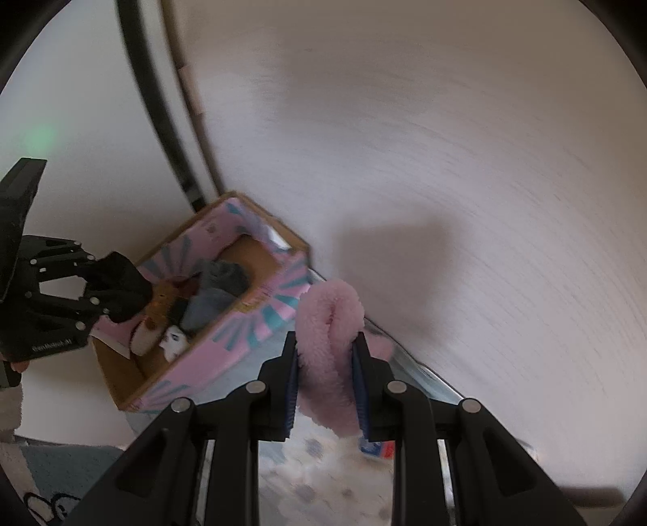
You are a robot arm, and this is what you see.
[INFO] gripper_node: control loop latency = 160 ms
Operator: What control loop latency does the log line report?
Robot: The log line reports a control loop latency of 160 ms.
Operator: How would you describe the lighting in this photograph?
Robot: The lighting is rather dim and uneven, with soft shadows falling on the pale wall.
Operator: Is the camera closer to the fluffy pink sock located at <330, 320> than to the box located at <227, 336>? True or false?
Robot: true
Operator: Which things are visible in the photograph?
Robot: The photograph shows black gripper jaws, a fluffy pink item, an open box of soft items, another black mechanical device, patterned fabric and a pale wall.
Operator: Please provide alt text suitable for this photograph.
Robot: A black robotic gripper holds a fluffy pink item near an open, patterned box containing soft items.
